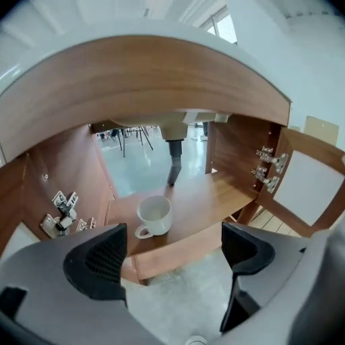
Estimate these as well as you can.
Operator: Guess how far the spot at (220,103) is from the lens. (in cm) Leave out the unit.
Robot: 9.0
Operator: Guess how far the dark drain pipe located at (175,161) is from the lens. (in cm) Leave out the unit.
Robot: 30.7
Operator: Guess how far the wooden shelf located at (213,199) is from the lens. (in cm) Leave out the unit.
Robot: 32.7
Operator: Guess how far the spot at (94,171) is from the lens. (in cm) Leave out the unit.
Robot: 28.1
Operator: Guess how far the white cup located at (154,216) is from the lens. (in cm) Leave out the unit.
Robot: 24.4
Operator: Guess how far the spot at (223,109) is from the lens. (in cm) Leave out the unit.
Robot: 9.5
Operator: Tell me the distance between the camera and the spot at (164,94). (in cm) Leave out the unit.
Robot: 7.1
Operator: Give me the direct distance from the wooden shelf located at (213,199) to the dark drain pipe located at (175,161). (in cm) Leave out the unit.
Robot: 18.1
